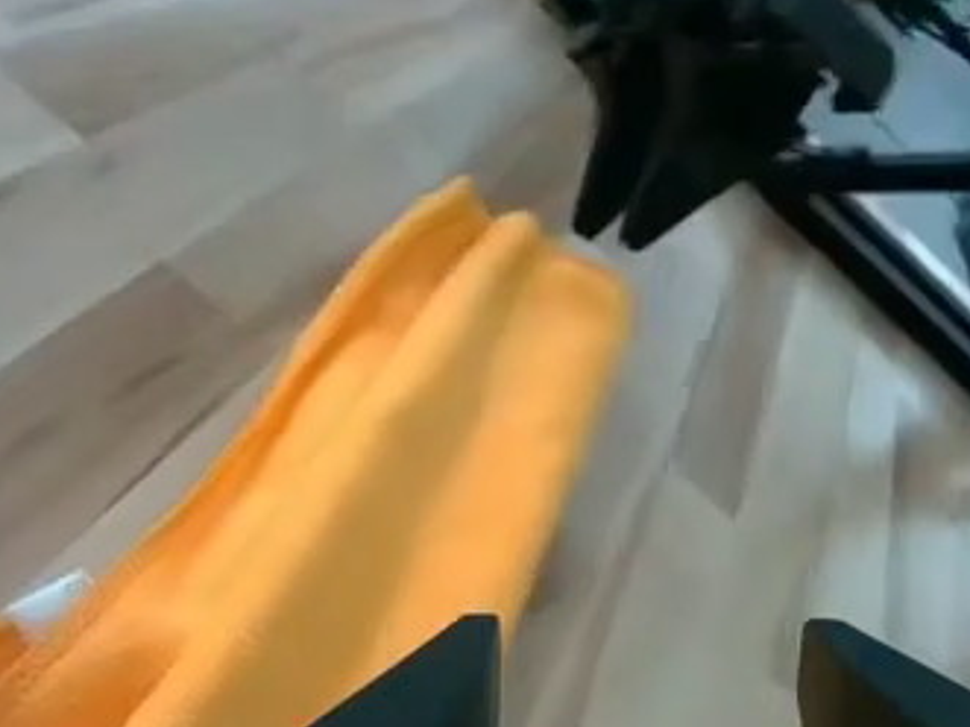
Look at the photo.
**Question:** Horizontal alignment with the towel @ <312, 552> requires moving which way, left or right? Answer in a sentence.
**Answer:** Aligning the TCP with the towel @ <312, 552> requires a shift to the left.

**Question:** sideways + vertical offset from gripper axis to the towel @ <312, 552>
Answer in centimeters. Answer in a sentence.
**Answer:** Aligning the claw with the towel @ <312, 552> in the gripper's own frame takes 8.0cm to the left and 4.0cm down.

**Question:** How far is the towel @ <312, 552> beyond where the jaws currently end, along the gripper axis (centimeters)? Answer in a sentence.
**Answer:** Moving straight along its axis, the tool tip reaches the level of the towel @ <312, 552> after 12.9cm.

